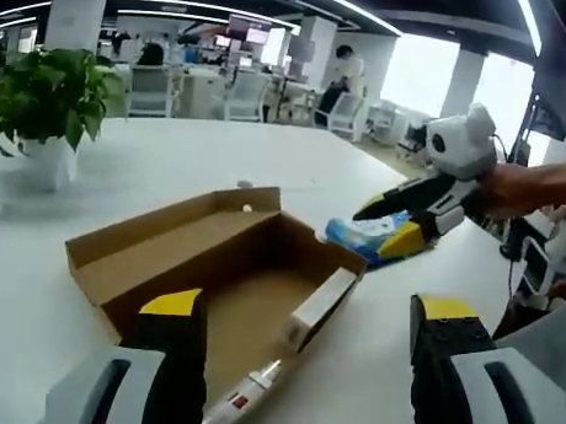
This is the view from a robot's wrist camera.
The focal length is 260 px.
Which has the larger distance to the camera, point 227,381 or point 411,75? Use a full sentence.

When point 227,381 and point 411,75 are compared by camera distance, the farther is point 411,75.

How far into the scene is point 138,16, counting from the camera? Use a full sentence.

Point 138,16 has a depth from the camera of 4.37 meters.

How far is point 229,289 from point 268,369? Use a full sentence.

distance from point 229,289 to point 268,369 is roughly 0.14 meters

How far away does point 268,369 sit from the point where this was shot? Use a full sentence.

The z-distance from the camera to point 268,369 is 0.24 meters.

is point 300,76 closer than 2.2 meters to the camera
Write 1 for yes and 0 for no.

0

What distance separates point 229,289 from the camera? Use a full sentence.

The camera is separated from point 229,289 by 0.35 meters.

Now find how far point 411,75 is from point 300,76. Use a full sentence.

The segment joining point 300,76 and point 411,75 has a length of 2.83 meters.

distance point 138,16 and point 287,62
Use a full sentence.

From point 138,16 to point 287,62 it is 4.58 meters.

